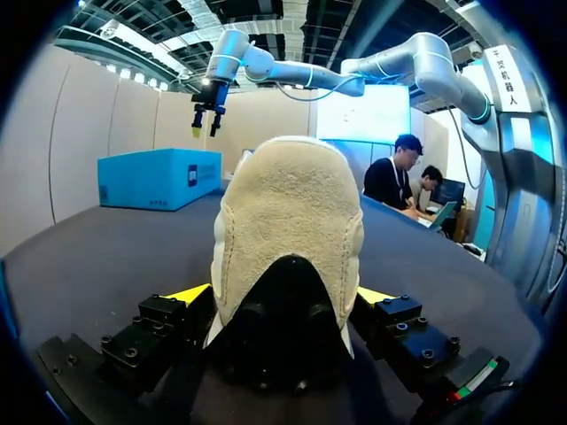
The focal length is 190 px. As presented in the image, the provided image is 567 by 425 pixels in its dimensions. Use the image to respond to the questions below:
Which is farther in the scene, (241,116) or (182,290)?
(241,116)

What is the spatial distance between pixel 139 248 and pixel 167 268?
0.076 metres

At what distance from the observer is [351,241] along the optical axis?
6.2 centimetres

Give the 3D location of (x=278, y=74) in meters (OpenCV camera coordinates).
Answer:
(-0.011, -0.498, 0.520)

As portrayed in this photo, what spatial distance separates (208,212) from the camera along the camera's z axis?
38.6cm

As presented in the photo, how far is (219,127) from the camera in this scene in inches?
22.43

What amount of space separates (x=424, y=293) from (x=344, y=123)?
1983mm

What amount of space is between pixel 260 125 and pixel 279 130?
26.5 centimetres

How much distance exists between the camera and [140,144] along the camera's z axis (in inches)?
67.76

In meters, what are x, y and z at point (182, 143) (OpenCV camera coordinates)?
(-1.398, -1.032, 2.247)

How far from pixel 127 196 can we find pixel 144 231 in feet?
0.681

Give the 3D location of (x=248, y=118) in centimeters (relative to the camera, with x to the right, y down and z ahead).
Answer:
(-44.6, -132.3, 224.4)

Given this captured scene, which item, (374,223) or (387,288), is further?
(374,223)

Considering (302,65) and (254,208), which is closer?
(254,208)

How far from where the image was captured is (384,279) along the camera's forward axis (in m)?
0.183

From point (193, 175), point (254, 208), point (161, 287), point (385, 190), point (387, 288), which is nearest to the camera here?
point (254, 208)

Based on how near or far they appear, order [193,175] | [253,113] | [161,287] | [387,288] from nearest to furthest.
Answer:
[161,287] → [387,288] → [193,175] → [253,113]

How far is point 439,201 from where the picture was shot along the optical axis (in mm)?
1815

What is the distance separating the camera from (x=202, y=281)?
0.533 ft

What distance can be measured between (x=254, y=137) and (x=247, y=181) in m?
2.480

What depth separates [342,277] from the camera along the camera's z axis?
6.1cm

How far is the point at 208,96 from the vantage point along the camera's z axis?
44.8cm

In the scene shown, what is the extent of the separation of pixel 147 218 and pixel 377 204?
71.1 cm
